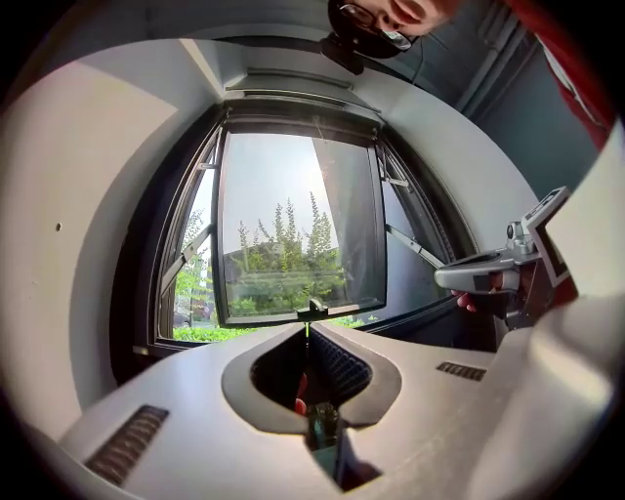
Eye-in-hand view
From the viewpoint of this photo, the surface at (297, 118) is 47.6 cm away.
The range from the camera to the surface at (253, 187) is 50.6 cm.
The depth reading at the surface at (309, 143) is 55.7 cm.
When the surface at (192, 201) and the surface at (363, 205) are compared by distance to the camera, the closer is the surface at (192, 201).
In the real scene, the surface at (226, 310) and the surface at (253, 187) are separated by 46.7 cm, point to point.
